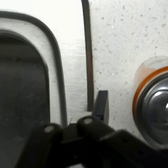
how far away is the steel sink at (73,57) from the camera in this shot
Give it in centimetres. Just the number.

23.8

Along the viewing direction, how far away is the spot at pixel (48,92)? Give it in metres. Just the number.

0.259

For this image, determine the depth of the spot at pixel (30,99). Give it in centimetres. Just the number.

40.2

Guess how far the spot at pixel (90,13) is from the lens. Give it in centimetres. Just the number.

22.8

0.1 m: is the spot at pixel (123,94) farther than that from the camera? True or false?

True.

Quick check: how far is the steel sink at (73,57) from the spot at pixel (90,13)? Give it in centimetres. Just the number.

4.9

